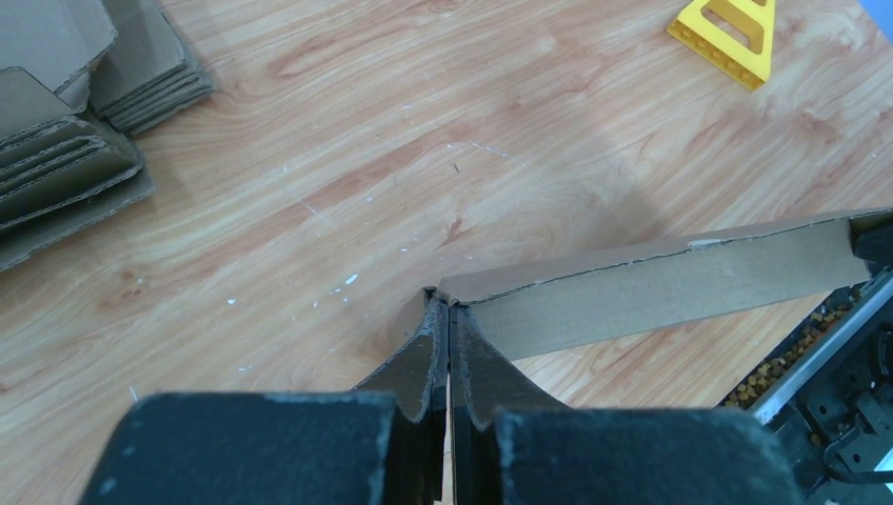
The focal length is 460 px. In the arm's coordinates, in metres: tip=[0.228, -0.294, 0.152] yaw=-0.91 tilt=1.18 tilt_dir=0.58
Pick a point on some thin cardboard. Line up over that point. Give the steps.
Thin cardboard: pixel (550, 305)
Going straight down, the gripper lands at: (404, 347)
Gap right in the image ≈ 0.035 m
Gap up in the image ≈ 0.003 m
Image right, in the arm's axes = (cos(yaw), sin(yaw)) = (cos(-0.91), sin(-0.91)) = (0.614, -0.790)
Image up, in the arm's axes = (-sin(yaw), cos(yaw)) = (0.790, 0.614)
Move = gap right × image right + gap up × image up = 0.035 × (0.614, -0.790) + 0.003 × (0.790, 0.614) = (0.024, -0.026) m
Goal = tip + move = (0.228, -0.294) + (0.024, -0.026) = (0.252, -0.320) m
Length of the move = √(0.024² + (-0.026)²) = 0.035 m
Lined up before the move (within 0.02 m)? 0.035 ≥ 0.02, so no
